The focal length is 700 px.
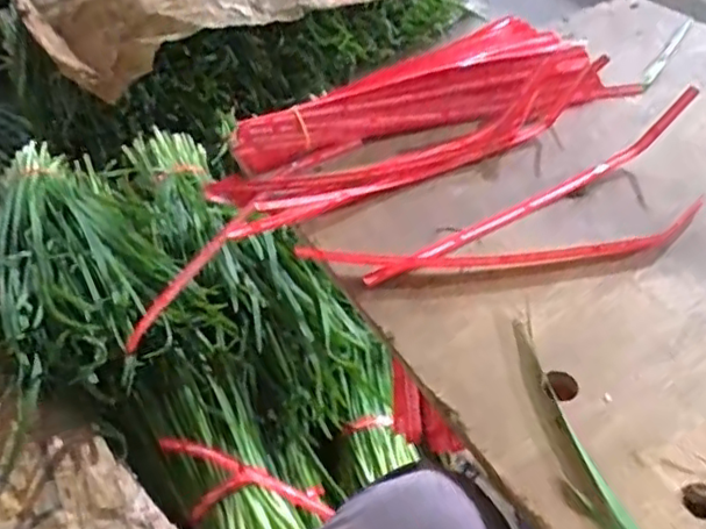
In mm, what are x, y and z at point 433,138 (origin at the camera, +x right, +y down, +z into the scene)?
(70, -110, 610)

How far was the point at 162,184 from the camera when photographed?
95.1 centimetres

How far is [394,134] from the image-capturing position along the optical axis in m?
0.609

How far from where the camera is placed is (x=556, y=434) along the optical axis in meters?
0.408

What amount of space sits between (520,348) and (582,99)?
0.279 meters

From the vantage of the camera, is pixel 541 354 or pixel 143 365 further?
pixel 143 365

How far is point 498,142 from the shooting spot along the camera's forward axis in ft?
1.990

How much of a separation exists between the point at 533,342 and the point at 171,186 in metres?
0.630

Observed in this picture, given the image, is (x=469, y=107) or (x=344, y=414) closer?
(x=469, y=107)

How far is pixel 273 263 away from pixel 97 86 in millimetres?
492

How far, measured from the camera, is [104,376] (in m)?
0.673

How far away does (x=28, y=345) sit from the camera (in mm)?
677

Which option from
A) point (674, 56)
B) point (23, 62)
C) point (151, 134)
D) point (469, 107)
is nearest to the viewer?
point (469, 107)

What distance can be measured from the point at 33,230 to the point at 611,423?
0.645 meters

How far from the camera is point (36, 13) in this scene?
1068 mm

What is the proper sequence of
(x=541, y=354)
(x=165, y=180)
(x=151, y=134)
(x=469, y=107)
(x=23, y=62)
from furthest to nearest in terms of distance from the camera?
1. (x=23, y=62)
2. (x=151, y=134)
3. (x=165, y=180)
4. (x=469, y=107)
5. (x=541, y=354)

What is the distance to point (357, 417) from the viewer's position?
0.800 metres

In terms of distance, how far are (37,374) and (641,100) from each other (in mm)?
612

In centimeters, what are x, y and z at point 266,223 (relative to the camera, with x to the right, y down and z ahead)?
(-6.5, -3.1, 53.4)

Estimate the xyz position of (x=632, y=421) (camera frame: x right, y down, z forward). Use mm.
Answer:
(164, 92, 412)

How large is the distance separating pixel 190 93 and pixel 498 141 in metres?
0.678

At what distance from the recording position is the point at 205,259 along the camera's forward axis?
60.7 cm
